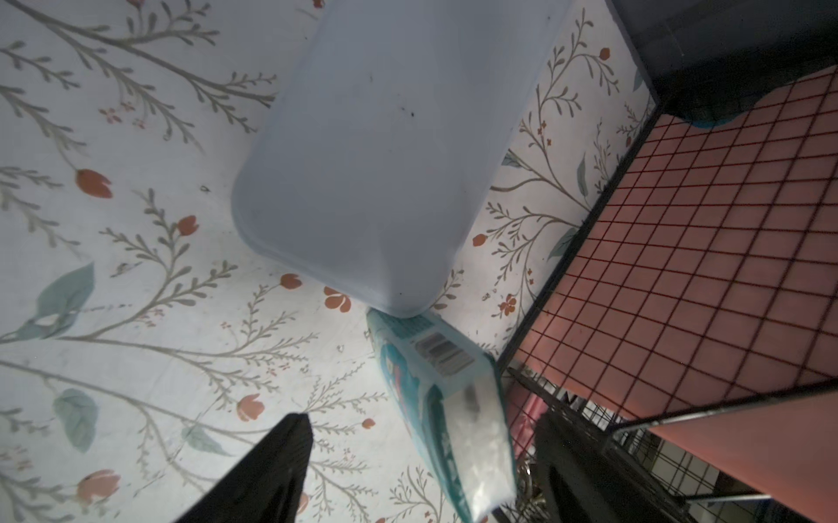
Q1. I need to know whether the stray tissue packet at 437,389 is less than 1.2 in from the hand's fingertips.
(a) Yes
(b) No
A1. (a) Yes

